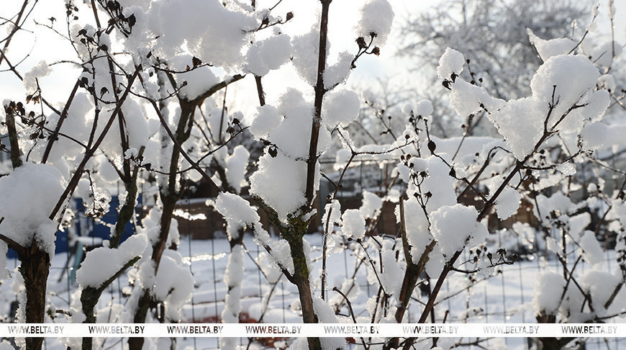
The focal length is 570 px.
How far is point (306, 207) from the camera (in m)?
0.690
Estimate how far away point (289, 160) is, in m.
0.706
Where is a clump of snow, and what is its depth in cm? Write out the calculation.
Location: (547, 95)
Edges: (505, 137), (596, 69)
Apparent size = sqrt((596 - 505)^2 + (137 - 69)^2) = 114 px
True size: about 14.8 cm
Depth = focal length * true size / apparent size = 570 * 14.8 / 114 = 74.0 cm
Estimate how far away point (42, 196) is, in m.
0.803
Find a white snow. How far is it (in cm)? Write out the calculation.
Location: (109, 261)
Edges: (76, 280), (146, 238)
Apparent size = sqrt((146 - 76)^2 + (280 - 238)^2) = 82 px
True size: about 13.0 cm
Depth = focal length * true size / apparent size = 570 * 13.0 / 82 = 90.4 cm
